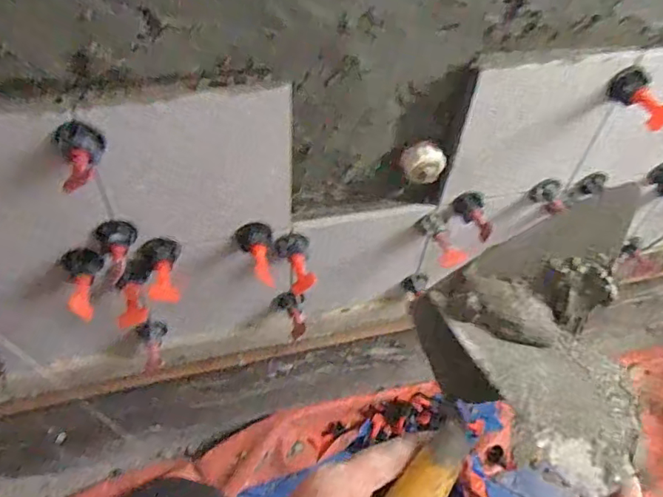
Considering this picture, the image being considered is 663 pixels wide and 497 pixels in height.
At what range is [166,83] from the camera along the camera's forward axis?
35.0 cm

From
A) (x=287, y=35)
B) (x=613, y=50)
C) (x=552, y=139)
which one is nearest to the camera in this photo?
(x=287, y=35)

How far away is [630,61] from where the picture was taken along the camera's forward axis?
0.44 meters

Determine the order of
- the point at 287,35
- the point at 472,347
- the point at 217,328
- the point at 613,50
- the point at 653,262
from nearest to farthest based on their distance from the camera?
the point at 472,347 < the point at 287,35 < the point at 613,50 < the point at 217,328 < the point at 653,262

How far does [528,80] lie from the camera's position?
424 mm

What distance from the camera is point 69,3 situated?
30.4 centimetres

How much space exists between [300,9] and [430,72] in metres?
0.12

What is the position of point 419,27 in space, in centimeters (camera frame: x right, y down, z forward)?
(6.5, -16.4, 38.0)

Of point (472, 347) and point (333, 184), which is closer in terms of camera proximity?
point (472, 347)

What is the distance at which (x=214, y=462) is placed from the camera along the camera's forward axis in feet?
2.63

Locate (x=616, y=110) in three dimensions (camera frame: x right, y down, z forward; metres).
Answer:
(0.264, -0.128, 0.475)

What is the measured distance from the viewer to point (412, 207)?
0.51m

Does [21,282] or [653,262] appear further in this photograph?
[653,262]

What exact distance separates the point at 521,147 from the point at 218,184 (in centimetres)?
28.5

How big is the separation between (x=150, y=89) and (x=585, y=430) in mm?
342

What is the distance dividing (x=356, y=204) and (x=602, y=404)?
27.5 cm

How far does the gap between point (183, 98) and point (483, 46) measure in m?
0.24

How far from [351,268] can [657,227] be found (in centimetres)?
41.6

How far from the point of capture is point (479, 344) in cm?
29.9

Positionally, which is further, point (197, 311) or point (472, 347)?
point (197, 311)

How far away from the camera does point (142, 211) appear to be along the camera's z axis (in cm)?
41.3

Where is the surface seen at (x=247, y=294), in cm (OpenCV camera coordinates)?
(-8.9, 4.9, 53.7)

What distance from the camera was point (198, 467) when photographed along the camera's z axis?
80.5 centimetres
